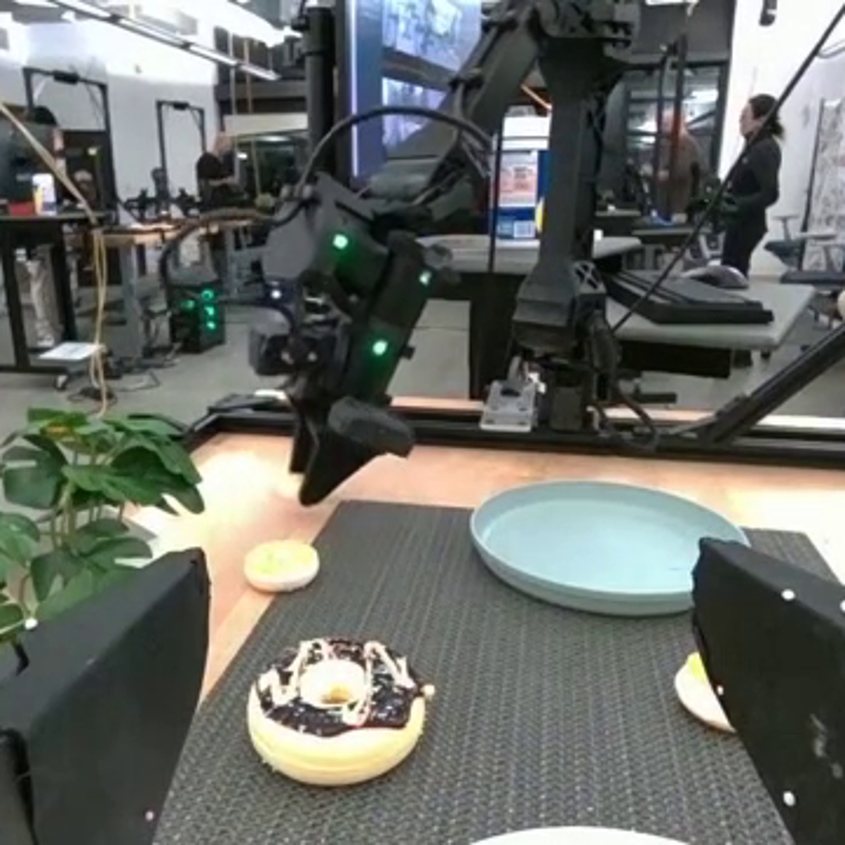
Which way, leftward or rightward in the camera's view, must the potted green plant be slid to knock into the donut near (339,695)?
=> rightward
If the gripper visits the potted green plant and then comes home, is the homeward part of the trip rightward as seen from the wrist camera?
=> yes
